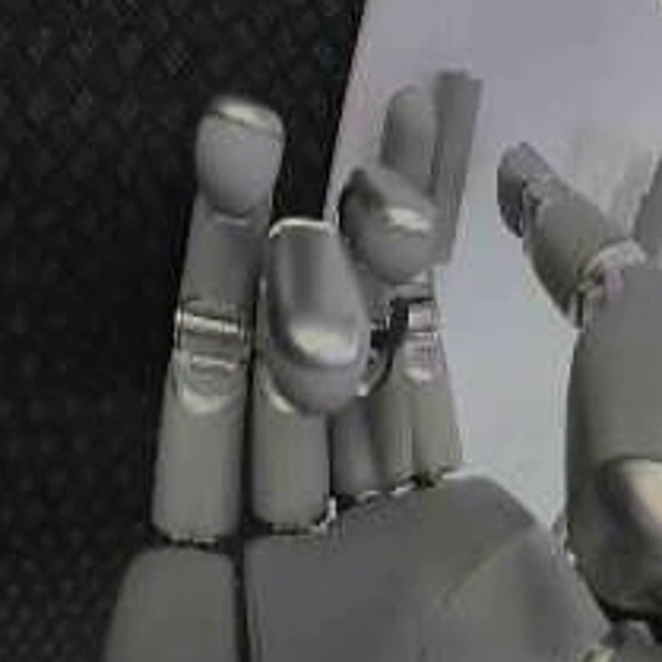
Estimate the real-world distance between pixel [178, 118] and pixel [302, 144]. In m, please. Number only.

0.037

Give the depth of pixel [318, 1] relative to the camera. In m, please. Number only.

0.108

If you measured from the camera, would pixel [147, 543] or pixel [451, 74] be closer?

pixel [451, 74]

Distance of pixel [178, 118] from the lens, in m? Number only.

0.112

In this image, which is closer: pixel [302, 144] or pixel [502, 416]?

pixel [302, 144]

